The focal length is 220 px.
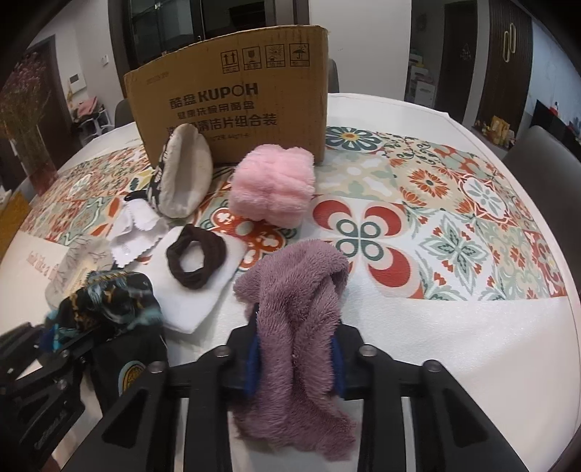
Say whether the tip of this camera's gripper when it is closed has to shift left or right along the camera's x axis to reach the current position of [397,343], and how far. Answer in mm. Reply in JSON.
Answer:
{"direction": "right", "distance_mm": 61}

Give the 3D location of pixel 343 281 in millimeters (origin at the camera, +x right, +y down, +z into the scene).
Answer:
(26, 17, 114)

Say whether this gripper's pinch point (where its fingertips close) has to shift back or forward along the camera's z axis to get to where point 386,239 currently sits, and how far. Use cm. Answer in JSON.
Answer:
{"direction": "forward", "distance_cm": 3.7}

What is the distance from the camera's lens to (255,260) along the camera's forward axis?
6.24 inches

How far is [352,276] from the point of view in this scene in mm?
147

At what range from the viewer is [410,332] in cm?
11.9

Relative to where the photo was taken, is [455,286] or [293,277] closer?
[293,277]

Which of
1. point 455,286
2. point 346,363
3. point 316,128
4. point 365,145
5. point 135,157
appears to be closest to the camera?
point 346,363

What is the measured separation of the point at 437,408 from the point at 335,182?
8.11 inches

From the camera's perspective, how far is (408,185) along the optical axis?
21.0 centimetres

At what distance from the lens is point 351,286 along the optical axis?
0.142m

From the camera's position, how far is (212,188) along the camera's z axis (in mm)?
220

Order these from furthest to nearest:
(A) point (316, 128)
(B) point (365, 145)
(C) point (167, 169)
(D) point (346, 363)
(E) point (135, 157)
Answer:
(E) point (135, 157)
(B) point (365, 145)
(A) point (316, 128)
(C) point (167, 169)
(D) point (346, 363)

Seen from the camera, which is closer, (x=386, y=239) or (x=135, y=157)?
(x=386, y=239)

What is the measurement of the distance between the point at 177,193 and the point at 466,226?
0.272m

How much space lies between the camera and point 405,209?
0.615 ft

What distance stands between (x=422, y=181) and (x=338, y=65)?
4.186 ft

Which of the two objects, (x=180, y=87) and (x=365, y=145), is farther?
(x=365, y=145)

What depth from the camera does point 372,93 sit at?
1.074m

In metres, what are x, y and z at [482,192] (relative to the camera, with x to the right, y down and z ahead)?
(0.247, -0.075, 0.209)

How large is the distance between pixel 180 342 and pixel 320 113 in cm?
22.1

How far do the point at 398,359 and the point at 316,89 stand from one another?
0.219 m

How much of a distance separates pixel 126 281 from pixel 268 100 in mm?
191

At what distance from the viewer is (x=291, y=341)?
90 mm

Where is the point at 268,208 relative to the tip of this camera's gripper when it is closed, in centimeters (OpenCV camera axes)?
(-1.7, -6.3, 1.2)

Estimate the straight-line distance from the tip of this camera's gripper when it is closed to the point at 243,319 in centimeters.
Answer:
3.3

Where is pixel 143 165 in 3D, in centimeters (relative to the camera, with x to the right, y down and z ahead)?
(-24.5, -13.8, 28.7)
